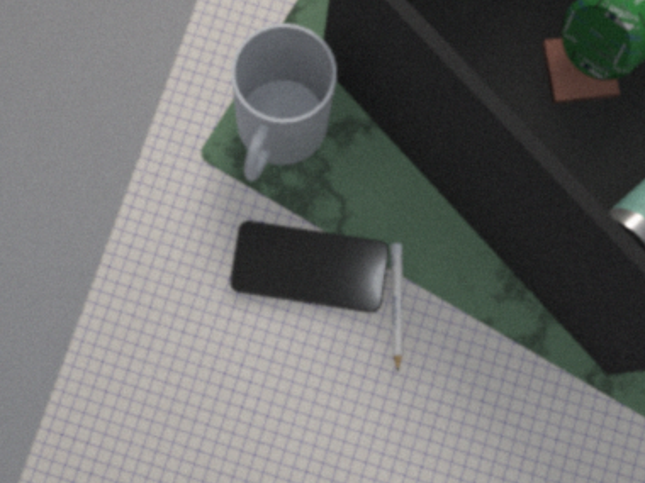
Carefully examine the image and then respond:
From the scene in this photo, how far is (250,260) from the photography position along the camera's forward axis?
63.4 cm

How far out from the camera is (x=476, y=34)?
710 millimetres

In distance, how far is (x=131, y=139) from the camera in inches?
59.69

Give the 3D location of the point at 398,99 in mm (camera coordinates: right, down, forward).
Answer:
(63, -119, 611)

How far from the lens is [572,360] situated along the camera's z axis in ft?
2.102

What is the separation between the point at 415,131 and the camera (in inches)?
24.64

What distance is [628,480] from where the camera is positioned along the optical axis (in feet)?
2.032

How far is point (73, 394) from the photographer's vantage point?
60.2cm

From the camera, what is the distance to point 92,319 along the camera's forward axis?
620mm

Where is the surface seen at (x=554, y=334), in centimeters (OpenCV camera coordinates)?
(21.3, 8.8, 64.5)

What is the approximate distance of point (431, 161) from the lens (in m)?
0.639
